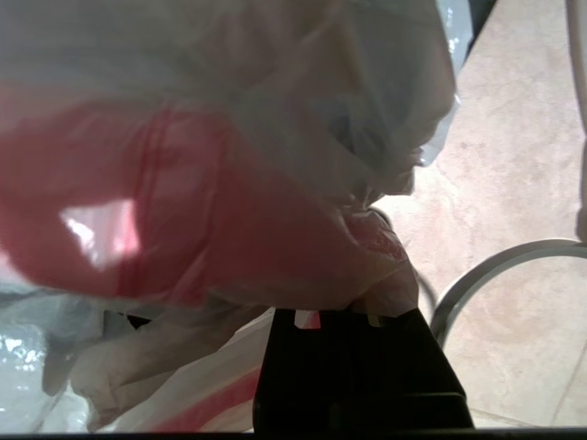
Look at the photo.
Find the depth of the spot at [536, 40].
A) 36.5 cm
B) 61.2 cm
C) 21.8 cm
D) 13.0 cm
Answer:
A
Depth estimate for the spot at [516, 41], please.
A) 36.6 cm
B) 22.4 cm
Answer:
A
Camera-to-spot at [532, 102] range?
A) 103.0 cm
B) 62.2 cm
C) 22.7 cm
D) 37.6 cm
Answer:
D
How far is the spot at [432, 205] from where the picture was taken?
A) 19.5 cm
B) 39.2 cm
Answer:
B
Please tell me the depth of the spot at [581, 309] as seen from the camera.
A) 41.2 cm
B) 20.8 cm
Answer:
A
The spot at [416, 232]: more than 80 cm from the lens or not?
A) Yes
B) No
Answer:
B
